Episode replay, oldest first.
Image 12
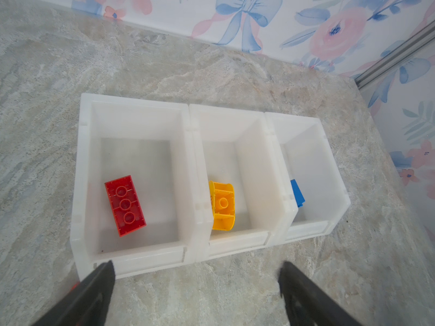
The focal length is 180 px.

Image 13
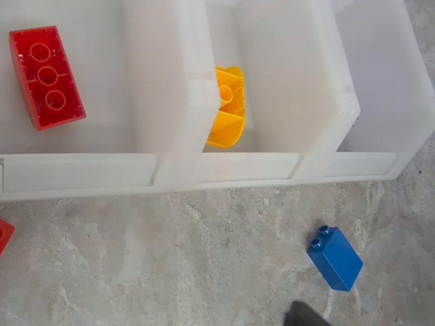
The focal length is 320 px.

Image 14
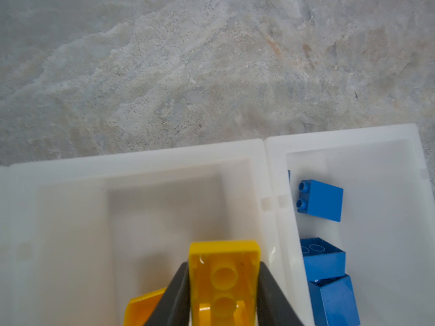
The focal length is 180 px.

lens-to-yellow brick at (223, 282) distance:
7.7 cm
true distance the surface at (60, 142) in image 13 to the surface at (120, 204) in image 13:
5.9 cm
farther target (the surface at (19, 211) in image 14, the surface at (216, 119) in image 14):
the surface at (216, 119) in image 14
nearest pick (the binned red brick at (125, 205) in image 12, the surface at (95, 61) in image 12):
the binned red brick at (125, 205) in image 12
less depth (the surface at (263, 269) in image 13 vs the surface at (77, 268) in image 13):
the surface at (77, 268) in image 13
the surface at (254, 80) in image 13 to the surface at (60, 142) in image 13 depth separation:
11.8 cm
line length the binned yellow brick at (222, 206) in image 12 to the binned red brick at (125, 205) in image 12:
12.2 cm
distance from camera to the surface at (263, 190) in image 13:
30.8 cm
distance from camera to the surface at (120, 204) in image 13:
22.5 cm
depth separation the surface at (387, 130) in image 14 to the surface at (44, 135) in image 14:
3.3 cm
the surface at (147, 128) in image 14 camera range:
17.2 cm
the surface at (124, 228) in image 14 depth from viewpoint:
15.5 cm
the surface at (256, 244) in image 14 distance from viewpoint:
8.2 cm
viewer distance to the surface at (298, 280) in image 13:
31.0 cm
